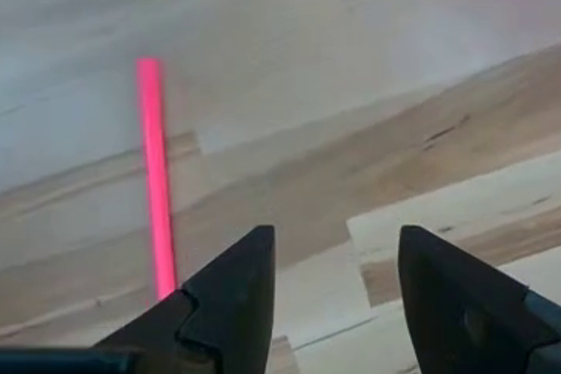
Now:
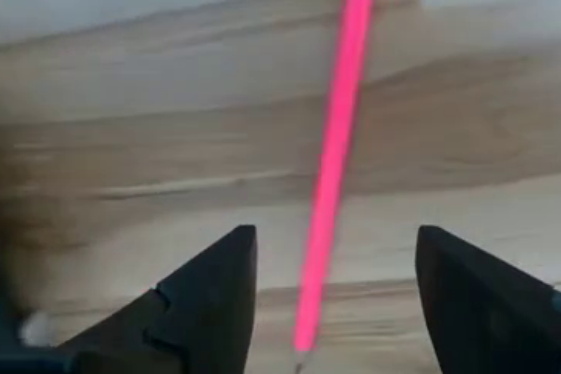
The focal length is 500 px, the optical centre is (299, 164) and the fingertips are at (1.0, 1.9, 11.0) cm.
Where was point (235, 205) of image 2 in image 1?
[98, 321]
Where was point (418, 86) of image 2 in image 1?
[213, 207]
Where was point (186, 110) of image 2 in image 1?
[43, 257]
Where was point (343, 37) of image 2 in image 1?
[150, 181]
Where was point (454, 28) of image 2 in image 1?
[228, 163]
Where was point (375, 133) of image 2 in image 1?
[191, 246]
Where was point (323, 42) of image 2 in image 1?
[137, 189]
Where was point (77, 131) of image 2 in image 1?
out of view
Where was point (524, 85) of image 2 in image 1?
[287, 192]
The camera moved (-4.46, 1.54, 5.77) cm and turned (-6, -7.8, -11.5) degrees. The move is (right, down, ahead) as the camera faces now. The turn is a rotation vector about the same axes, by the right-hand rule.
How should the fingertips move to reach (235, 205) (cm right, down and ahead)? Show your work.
In image 1: (98, 321)
Lens distortion: small
Without the rotation = (98, 321) rotated by (6, 7.8, 11.5) degrees = (157, 226)
Disparity in x = 157 - 235 = -78 px
Pixels from centre = 157 - 299 = -142 px
Depth = (focal length · move right - pixels from centre · move ahead) / disparity = (500 · (-4.46) - (-142) · 5.77) / (-78) = (-2230 - (-819.34)) / (-78) = -1410.66 / (-78) = 18.1 cm
Right of the camera = (x - centre x) · depth / focal length = (235 - 299) · 18.1 / 500 = -2.3 cm
Down from the camera = (y - centre y) · depth / focal length = (205 - 164) · 18.1 / 500 = 1.5 cm
From the fingertips = (right, down, depth) - fingertips = (-2.3, 1.5, 18.1) - (1.0, 1.9, 11.0) = (-3.3, -0.4, 7.1) cm
Is that point where the fingertips would close? no
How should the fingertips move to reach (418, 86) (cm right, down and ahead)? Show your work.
In image 1: (213, 207)
Lens distortion: small
Without the rotation = (213, 207) rotated by (6, 7.8, 11.5) degrees = (280, 144)
Disparity in x = 280 - 418 = -138 px
Pixels from centre = 280 - 299 = -19 px
Depth = (focal length · move right - pixels from centre · move ahead) / disparity = (500 · (-4.46) - (-19) · 5.77) / (-138) = (-2230 - (-109.63)) / (-138) = -2120.37 / (-138) = 15.4 cm
Right of the camera = (x - centre x) · depth / focal length = (418 - 299) · 15.4 / 500 = 3.7 cm
Down from the camera = (y - centre y) · depth / focal length = (86 - 164) · 15.4 / 500 = -2.4 cm
From the fingertips = (right, down, depth) - fingertips = (3.7, -2.4, 15.4) - (1.0, 1.9, 11.0) = (2.7, -4.3, 4.4) cm
Is that point where the fingertips would close? no
